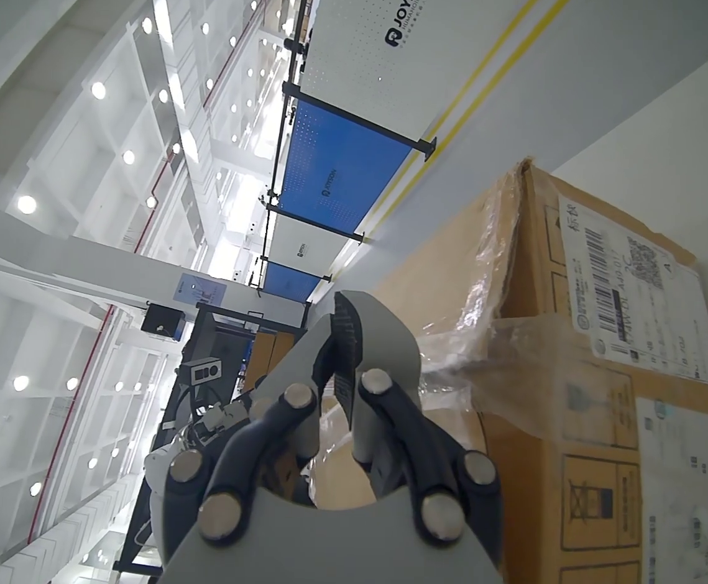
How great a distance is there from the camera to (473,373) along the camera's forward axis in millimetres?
115

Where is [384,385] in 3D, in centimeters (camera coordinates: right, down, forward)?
(0.7, 2.6, 8.2)

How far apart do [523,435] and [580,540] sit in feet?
0.116

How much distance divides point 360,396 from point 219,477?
0.038 metres

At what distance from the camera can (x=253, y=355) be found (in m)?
0.953

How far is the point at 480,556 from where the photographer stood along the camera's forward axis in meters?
0.051

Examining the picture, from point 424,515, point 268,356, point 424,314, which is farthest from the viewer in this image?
point 268,356

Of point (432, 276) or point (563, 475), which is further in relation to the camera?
point (432, 276)

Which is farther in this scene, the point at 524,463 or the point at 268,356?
the point at 268,356

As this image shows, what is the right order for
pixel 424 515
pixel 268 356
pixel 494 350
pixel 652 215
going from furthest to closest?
pixel 268 356, pixel 652 215, pixel 494 350, pixel 424 515

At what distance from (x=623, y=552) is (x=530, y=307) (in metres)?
0.090

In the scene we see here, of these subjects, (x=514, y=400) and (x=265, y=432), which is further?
(x=514, y=400)

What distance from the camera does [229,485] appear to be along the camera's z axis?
59mm

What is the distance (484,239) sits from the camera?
149 millimetres

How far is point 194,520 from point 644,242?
221mm

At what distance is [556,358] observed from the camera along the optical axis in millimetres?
104

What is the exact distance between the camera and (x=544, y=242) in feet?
0.404

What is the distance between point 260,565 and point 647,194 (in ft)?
1.132

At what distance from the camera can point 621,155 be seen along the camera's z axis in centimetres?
26.8

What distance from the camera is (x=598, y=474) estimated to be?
0.099m

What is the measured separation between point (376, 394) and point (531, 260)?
0.280 feet

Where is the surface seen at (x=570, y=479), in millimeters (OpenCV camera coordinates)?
(71, 61, 95)

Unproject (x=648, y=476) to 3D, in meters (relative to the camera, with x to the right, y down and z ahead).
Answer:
(0.113, 0.070, 0.107)
